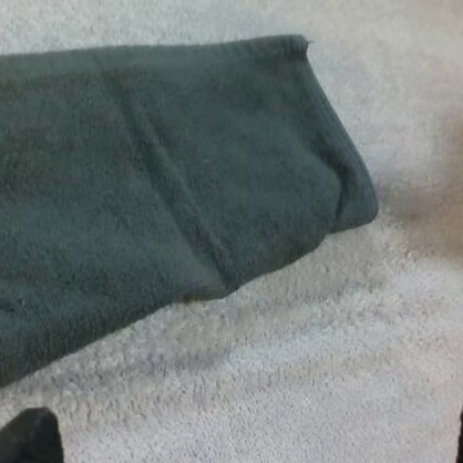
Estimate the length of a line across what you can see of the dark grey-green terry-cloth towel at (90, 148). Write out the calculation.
Physical size ~ 14.1 cm
Endpoints: (52, 53), (156, 308)
Apparent size = sqrt((156 - 52)**2 + (308 - 53)**2) = 275 px
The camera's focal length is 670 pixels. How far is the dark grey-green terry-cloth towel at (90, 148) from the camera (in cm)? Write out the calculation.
Distance = focal length * physical size / apparent size = 670 * 14.1 / 275 = 34.4 cm
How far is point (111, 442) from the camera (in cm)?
30.0
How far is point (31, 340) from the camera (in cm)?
29.2
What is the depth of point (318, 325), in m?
0.402
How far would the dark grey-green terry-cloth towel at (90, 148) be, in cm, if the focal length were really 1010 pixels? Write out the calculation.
Distance = focal length * physical size / apparent size = 1010 * 14.1 / 275 = 51.8 cm
